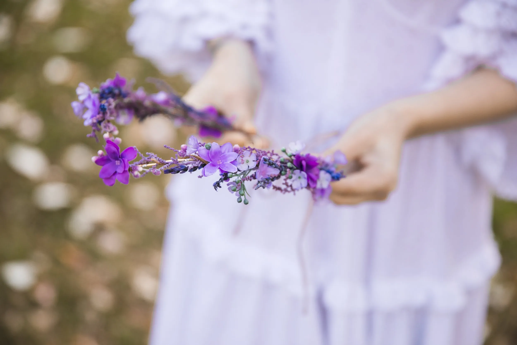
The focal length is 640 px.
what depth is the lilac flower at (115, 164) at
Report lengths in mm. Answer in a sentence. The distance between the lens and the lilac flower at (115, 164) is 422 mm.
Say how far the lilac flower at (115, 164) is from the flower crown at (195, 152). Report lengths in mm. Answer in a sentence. Measured in 3D, the distance from the lilac flower at (115, 164) to the flower crown at (195, 152) is 55 mm.
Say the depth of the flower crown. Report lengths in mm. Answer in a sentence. The distance from the camera to the flower crown is 414 mm.
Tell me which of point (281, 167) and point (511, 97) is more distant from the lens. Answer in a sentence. Of point (281, 167) and point (511, 97), the one farther from the camera is point (511, 97).
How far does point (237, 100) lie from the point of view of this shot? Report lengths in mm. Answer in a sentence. The estimated depth of point (237, 100) from the camera is 615 mm.
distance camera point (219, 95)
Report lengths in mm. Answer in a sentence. From where the picture was taken, point (219, 95) is about 616 mm away.
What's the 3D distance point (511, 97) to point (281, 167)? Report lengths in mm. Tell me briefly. Straight-line distance, point (511, 97) to point (281, 167): 294 mm.
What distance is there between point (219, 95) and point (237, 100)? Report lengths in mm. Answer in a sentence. A string stretched from point (219, 95) to point (237, 100) would measure 18 mm.
